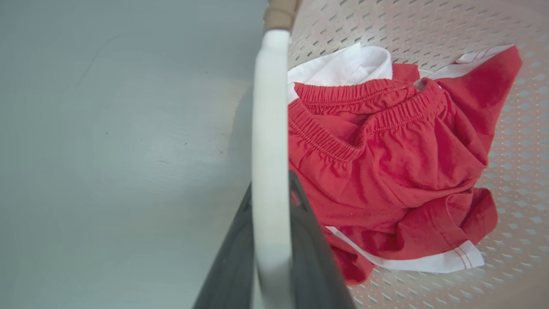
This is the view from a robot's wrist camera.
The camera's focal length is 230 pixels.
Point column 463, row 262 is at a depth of 187mm.
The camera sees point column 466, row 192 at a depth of 195mm.
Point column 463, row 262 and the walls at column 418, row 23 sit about 201mm from each other.
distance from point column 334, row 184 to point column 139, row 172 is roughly 176mm
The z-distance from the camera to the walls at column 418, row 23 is 170mm.
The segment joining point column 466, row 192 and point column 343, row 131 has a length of 126mm.
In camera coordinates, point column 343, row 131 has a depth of 185mm.
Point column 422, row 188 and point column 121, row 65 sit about 290mm from each other.
